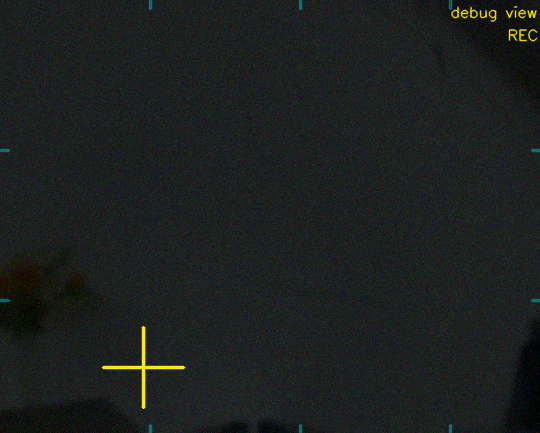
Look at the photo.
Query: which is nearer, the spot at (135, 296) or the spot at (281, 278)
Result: the spot at (135, 296)
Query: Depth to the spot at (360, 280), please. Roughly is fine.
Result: 0.68 m
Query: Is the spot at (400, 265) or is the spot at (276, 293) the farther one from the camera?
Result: the spot at (400, 265)
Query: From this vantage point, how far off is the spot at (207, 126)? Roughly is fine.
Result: 0.60 m
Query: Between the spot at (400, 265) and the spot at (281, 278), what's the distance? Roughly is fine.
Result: 0.37 m
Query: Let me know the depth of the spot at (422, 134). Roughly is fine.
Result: 0.88 m
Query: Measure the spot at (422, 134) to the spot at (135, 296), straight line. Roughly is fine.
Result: 0.95 m
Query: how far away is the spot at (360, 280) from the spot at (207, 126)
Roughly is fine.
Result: 0.51 m
